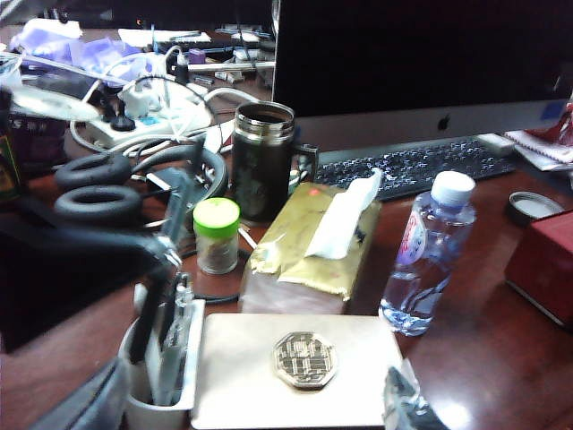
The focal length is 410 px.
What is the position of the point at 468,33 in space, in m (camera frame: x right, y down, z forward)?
(0.264, -0.272, 0.615)

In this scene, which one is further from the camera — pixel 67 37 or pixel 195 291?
pixel 67 37

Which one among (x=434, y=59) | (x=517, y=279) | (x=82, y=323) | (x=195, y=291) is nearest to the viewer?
(x=82, y=323)

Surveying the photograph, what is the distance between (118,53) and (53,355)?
729mm

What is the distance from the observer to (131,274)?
0.22 m

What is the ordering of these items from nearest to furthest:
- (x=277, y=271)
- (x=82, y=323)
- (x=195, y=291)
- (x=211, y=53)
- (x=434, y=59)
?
(x=277, y=271)
(x=82, y=323)
(x=195, y=291)
(x=434, y=59)
(x=211, y=53)

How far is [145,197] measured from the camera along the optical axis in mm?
565

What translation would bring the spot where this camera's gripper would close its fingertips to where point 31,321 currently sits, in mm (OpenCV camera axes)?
(-109, 4, 74)

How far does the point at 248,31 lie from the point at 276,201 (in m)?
0.76

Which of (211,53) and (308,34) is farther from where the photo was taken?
(211,53)

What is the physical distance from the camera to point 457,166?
0.76m

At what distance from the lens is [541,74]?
727 millimetres

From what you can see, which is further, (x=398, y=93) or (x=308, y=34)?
(x=398, y=93)

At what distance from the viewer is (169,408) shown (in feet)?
0.81

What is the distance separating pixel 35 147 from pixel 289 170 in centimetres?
37.1

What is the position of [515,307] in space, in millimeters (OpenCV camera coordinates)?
(266, 111, 488)

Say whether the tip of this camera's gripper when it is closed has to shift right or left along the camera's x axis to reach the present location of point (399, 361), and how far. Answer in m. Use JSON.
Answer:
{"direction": "right", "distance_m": 0.089}

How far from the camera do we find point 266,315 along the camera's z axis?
324mm

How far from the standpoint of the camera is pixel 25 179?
54.6cm

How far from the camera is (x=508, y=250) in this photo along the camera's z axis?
58.0 centimetres

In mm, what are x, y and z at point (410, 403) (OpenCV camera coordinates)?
(26, 42, 91)

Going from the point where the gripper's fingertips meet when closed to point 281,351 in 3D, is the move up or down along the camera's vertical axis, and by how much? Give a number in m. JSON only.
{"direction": "down", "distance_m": 0.053}

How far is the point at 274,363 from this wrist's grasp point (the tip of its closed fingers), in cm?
18.6

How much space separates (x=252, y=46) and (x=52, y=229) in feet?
3.22

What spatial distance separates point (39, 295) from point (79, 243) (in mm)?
31

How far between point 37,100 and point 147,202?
8.90 inches

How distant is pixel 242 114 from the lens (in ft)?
1.70
